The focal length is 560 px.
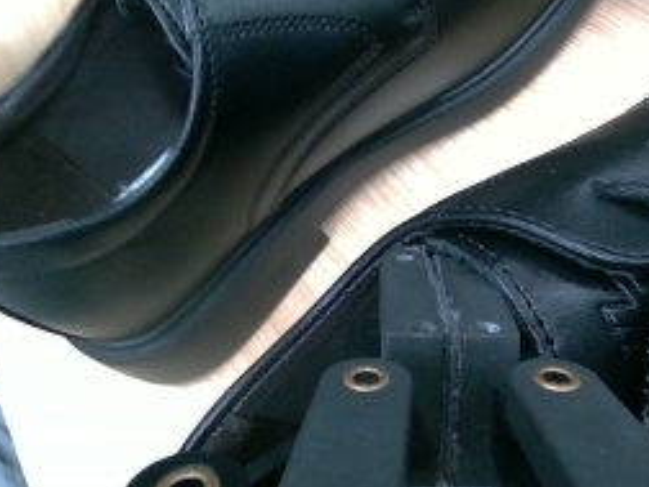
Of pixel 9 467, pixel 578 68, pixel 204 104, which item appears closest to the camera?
pixel 204 104

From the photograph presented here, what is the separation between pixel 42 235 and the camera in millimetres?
147

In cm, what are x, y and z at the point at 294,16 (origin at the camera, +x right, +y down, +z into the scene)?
(-0.7, -5.8, 14.7)

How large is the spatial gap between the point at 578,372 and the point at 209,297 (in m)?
0.14

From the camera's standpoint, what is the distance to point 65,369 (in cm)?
24.7

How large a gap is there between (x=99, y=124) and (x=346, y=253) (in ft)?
0.32

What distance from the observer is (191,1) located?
13.8 cm

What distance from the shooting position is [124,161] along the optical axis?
209 millimetres

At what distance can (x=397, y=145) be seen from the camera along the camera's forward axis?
0.20m

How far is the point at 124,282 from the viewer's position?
16.6 cm

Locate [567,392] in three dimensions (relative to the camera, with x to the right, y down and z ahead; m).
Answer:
(0.030, 0.018, 0.065)

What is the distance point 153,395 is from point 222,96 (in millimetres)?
132

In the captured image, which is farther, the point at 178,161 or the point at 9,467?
the point at 9,467

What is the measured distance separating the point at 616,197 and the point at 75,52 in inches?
6.80

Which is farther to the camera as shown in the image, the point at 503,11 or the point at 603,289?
the point at 503,11

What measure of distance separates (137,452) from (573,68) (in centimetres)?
22.0

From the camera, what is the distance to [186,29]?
14.0 cm

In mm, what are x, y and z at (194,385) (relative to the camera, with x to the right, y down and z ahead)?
(-49, 54, 218)

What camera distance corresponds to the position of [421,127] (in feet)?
0.66

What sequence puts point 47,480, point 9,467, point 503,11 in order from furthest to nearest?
point 9,467 → point 47,480 → point 503,11

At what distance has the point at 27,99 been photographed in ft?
0.62
